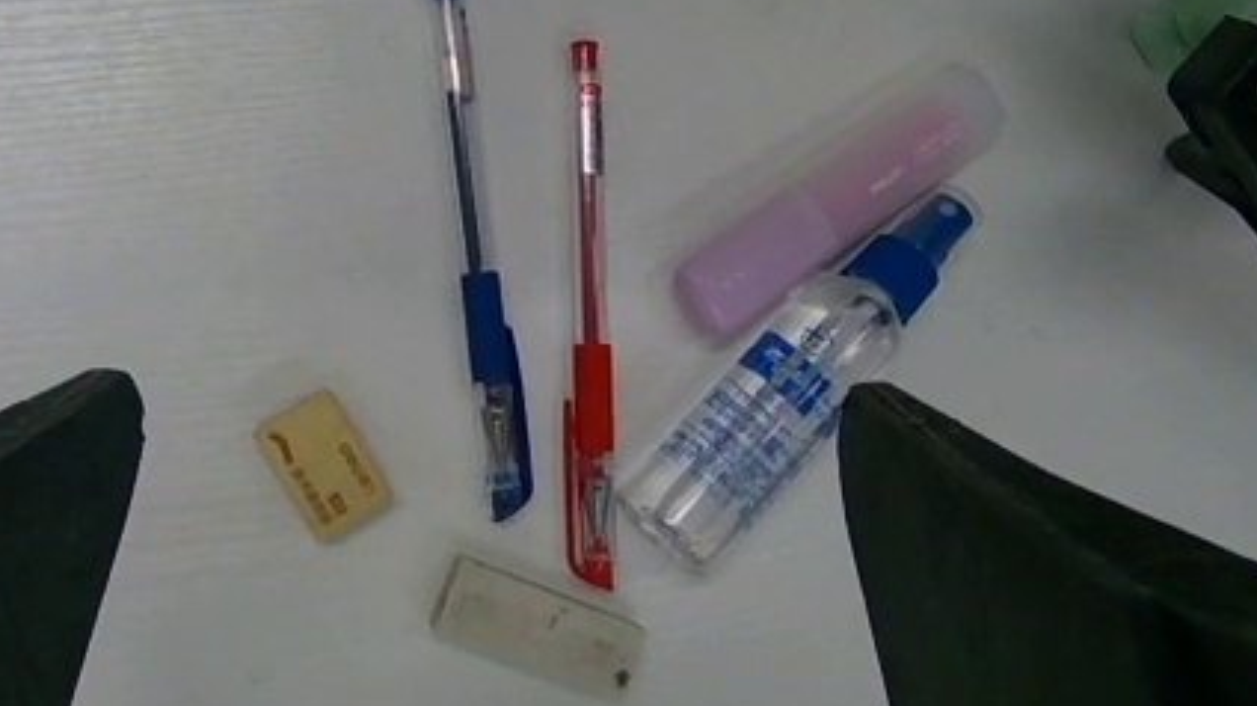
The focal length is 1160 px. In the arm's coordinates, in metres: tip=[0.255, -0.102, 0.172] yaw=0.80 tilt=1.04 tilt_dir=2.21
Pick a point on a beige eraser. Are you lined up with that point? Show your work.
Beige eraser: at (315, 449)
Going straight down, the gripper lands at: (354, 414)
Error right in the picture ≈ -0.009 m
Error up in the picture ≈ -0.009 m
Picture right, in the arm's axes = (cos(yaw), sin(yaw)) = (cos(0.80), sin(0.80)) = (0.697, 0.717)
Picture up, in the arm's axes = (-sin(yaw), cos(yaw)) = (-0.717, 0.697)
Move = error right × picture right + error up × picture up = -0.009 × (0.697, 0.717) + (-0.009) × (-0.717, 0.697) = (0.000, -0.013) m
New position = tip + move = (0.255, -0.102) + (0.000, -0.013) = (0.255, -0.115) m
Length of the move = √(0.000² + (-0.013)²) = 0.013 m
Lined up (within 0.02 m)? 0.013 < 0.02, so yes
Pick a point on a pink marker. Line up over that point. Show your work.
Pink marker: at (941, 123)
Going straight down, the gripper lands at: (354, 414)
Error right in the picture ≈ 0.170 m
Error up in the picture ≈ 0.085 m
Picture right, in the arm's axes = (cos(yaw), sin(yaw)) = (cos(0.80), sin(0.80)) = (0.697, 0.717)
Picture up, in the arm's axes = (-sin(yaw), cos(yaw)) = (-0.717, 0.697)
Move = error right × picture right + error up × picture up = 0.170 × (0.697, 0.717) + 0.085 × (-0.717, 0.697) = (0.058, 0.181) m
New position = tip + move = (0.255, -0.102) + (0.058, 0.181) = (0.313, 0.079) m
Length of the move = √(0.058² + 0.181²) = 0.190 m
Lined up to begin with (within 0.02 m)? 0.190 ≥ 0.02, so no
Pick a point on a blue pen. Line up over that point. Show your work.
Blue pen: at (487, 330)
Going straight down, the gripper lands at: (354, 414)
Error right in the picture ≈ 0.034 m
Error up in the picture ≈ 0.021 m
Picture right, in the arm's axes = (cos(yaw), sin(yaw)) = (cos(0.80), sin(0.80)) = (0.697, 0.717)
Picture up, in the arm's axes = (-sin(yaw), cos(yaw)) = (-0.717, 0.697)
Move = error right × picture right + error up × picture up = 0.034 × (0.697, 0.717) + 0.021 × (-0.717, 0.697) = (0.009, 0.039) m
New position = tip + move = (0.255, -0.102) + (0.009, 0.039) = (0.264, -0.063) m
Length of the move = √(0.009² + 0.039²) = 0.040 m
Lined up to begin with (within 0.02 m)? 0.040 ≥ 0.02, so no
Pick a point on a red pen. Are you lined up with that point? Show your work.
Red pen: at (591, 360)
Going straight down, the gripper lands at: (354, 414)
Error right in the picture ≈ 0.062 m
Error up in the picture ≈ 0.015 m
Picture right, in the arm's axes = (cos(yaw), sin(yaw)) = (cos(0.80), sin(0.80)) = (0.697, 0.717)
Picture up, in the arm's axes = (-sin(yaw), cos(yaw)) = (-0.717, 0.697)
Move = error right × picture right + error up × picture up = 0.062 × (0.697, 0.717) + 0.015 × (-0.717, 0.697) = (0.032, 0.055) m
New position = tip + move = (0.255, -0.102) + (0.032, 0.055) = (0.287, -0.047) m
Length of the move = √(0.032² + 0.055²) = 0.064 m
Lined up (within 0.02 m)? 0.064 ≥ 0.02, so no
